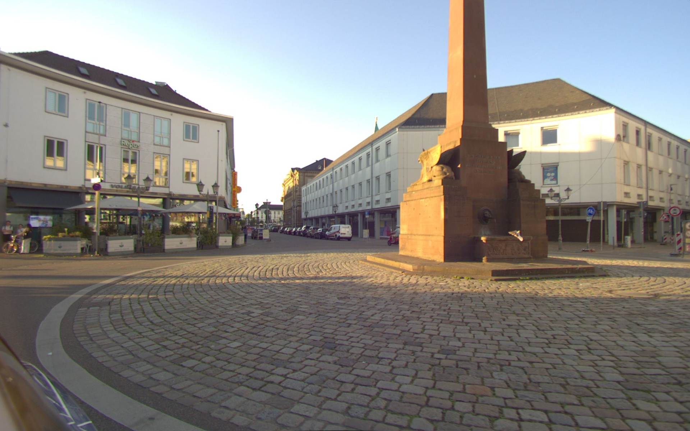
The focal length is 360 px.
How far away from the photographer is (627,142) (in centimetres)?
3230

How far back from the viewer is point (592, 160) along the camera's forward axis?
31747mm

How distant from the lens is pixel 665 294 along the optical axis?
6.61m

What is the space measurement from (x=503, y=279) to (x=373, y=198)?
3609 cm

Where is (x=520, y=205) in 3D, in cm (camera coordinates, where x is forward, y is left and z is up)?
(1084, -546, 24)

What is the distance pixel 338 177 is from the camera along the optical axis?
5974 cm

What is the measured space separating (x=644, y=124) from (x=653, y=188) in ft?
21.0

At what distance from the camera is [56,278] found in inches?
420

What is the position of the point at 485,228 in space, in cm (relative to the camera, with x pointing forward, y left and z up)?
(1092, -443, -44)

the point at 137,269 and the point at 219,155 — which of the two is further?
the point at 219,155

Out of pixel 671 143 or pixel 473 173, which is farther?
pixel 671 143

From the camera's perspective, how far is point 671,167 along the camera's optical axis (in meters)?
38.7

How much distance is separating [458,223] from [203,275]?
7.63 metres

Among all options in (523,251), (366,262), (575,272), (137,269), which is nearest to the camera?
(575,272)

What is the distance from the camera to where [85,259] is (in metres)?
17.9

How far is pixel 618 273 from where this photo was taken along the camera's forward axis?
9.51 meters

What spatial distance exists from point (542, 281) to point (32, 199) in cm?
2757

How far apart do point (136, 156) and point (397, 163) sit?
23.8 metres

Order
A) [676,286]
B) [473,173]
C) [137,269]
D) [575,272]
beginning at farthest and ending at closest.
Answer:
[137,269] → [473,173] → [575,272] → [676,286]

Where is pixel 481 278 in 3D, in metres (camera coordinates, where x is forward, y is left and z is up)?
(8.18, -3.24, -1.41)

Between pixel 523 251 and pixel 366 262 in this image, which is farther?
pixel 366 262

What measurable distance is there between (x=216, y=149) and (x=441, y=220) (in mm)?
26880

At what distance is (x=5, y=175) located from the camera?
21.2 meters
